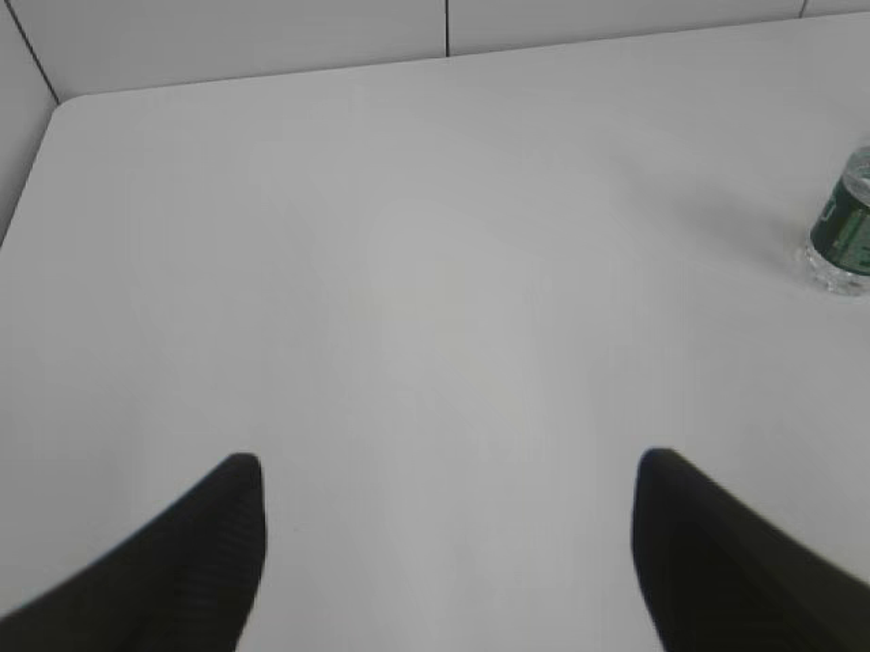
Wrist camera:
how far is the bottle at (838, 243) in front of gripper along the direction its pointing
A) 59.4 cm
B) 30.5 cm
B) 30.5 cm

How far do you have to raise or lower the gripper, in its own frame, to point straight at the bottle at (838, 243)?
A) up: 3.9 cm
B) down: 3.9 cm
B) down: 3.9 cm

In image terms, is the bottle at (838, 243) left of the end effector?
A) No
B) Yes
A) No

